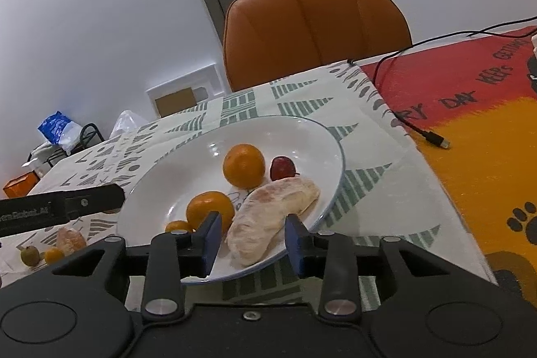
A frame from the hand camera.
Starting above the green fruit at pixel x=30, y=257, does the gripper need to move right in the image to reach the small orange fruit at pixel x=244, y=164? yes
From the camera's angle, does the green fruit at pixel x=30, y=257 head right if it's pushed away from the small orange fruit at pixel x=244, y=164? no
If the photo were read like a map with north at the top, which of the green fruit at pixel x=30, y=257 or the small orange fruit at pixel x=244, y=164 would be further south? the green fruit
